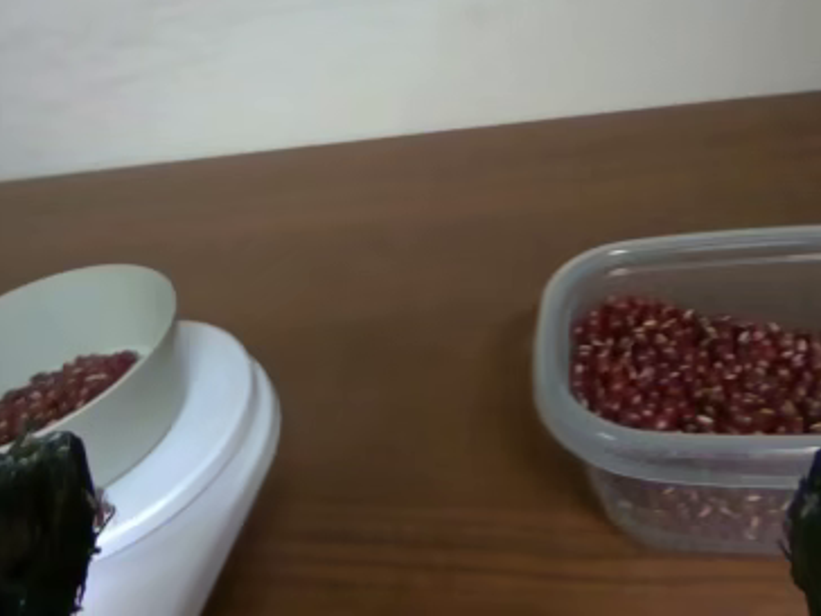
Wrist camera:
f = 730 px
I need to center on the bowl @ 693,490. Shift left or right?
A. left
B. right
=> B
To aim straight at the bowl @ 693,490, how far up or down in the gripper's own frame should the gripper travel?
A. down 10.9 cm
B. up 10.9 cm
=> A
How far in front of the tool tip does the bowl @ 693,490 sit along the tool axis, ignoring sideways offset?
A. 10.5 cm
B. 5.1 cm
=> A
